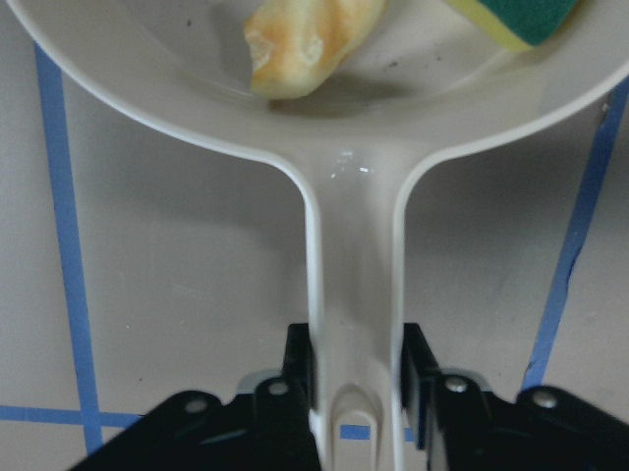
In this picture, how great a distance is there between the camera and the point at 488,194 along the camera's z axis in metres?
0.21

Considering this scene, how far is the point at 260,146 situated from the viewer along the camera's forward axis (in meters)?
0.15

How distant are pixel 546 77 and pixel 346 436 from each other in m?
0.20

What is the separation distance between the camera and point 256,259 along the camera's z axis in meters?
0.22

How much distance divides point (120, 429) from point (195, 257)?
0.374ft

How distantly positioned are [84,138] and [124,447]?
15.2cm

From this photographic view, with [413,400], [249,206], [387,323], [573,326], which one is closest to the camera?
[413,400]

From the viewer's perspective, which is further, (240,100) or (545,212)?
(545,212)

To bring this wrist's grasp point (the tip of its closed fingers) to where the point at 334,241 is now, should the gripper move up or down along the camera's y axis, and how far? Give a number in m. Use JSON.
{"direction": "up", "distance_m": 0.036}

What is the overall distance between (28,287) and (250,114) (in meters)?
0.14

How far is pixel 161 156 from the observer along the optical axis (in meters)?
0.20

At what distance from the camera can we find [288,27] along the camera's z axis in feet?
0.54

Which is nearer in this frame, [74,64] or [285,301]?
[74,64]

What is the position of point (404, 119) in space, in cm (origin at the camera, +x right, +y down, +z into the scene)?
(3.3, -4.6, 18.5)

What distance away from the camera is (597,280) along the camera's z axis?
0.23m

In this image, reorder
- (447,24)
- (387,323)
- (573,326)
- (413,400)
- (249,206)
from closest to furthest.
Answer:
(413,400) < (387,323) < (447,24) < (249,206) < (573,326)

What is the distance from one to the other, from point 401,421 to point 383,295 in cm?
4.3

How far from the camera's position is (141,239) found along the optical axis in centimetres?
21.4

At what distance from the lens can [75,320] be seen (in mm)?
228

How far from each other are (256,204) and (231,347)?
0.08 m

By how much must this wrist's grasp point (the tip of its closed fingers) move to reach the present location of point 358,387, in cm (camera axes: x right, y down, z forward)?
(0.2, 1.7, 0.8)

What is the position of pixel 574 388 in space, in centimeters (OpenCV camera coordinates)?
(13.6, 8.3, 24.8)

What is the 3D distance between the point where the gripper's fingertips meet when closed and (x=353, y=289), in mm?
20

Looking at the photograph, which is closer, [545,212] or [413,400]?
[413,400]

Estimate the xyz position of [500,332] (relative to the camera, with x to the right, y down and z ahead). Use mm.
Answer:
(91, 50, 235)

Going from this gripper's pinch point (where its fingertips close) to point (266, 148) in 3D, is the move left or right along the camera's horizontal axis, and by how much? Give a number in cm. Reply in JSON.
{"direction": "left", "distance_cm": 2.9}

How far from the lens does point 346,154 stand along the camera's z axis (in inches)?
6.27
